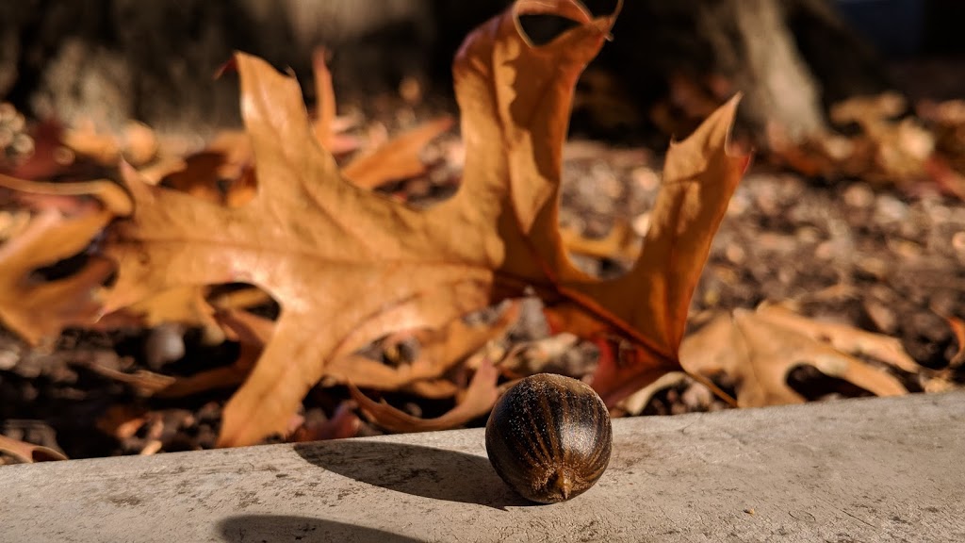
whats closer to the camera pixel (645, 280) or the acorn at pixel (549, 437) That would be the acorn at pixel (549, 437).
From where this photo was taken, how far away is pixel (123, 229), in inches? Looks like 7.0 in.
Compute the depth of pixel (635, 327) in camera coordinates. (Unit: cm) I'd estimate 19.2 cm.
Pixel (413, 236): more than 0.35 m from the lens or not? No
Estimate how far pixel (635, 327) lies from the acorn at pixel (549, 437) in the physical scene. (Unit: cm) That's roughly 4.2 cm.
